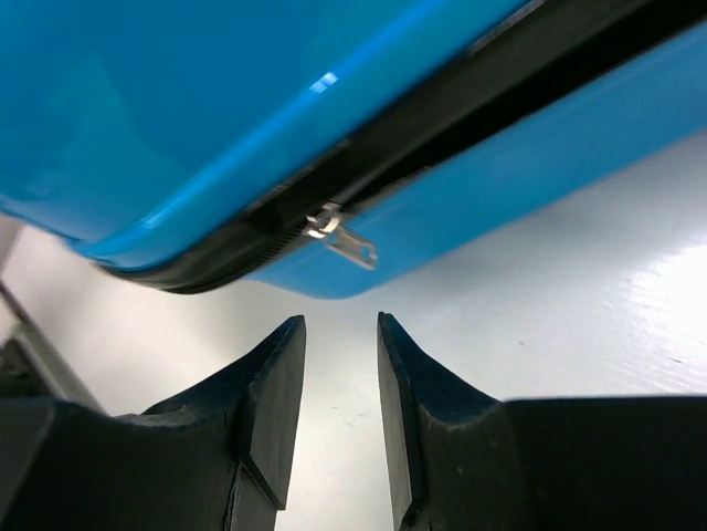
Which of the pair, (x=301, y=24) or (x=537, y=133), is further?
(x=537, y=133)

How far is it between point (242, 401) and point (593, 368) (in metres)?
0.17

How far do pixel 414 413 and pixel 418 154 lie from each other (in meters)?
0.07

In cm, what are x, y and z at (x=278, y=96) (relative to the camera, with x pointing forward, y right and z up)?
(10.1, -1.5, 3.9)

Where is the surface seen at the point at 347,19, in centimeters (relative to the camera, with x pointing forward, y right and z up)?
(9.2, 0.1, 5.2)

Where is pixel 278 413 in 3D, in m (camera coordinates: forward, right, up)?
(0.102, -0.015, -0.033)

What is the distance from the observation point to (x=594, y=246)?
8.17 inches

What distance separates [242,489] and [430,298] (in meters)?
0.19

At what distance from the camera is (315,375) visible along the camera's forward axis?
28.5 centimetres

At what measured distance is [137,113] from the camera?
9.8cm

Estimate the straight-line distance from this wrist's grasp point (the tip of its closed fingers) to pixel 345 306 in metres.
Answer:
0.14

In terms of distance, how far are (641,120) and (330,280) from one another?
0.14 m

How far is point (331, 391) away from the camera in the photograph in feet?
0.90

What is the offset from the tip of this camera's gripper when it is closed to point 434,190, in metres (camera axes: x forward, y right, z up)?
(0.006, 0.037, 0.046)

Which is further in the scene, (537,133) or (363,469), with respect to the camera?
(363,469)

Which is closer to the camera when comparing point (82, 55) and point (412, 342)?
point (82, 55)

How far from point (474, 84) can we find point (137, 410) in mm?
367

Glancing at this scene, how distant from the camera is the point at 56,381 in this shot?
0.43 meters

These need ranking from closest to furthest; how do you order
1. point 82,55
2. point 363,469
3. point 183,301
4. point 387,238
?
point 82,55 → point 387,238 → point 363,469 → point 183,301

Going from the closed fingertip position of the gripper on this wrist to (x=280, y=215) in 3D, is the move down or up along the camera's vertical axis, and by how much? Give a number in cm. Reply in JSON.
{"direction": "up", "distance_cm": 3.4}

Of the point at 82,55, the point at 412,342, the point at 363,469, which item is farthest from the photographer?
the point at 363,469

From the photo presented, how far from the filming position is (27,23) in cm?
8.1

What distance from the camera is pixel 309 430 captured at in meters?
0.28

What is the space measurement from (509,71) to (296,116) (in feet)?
0.17

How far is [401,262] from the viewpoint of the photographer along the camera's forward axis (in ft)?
0.70

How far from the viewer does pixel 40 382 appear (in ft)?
1.43

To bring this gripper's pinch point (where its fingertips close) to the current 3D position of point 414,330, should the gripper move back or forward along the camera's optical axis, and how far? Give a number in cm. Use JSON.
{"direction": "forward", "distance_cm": 10.1}
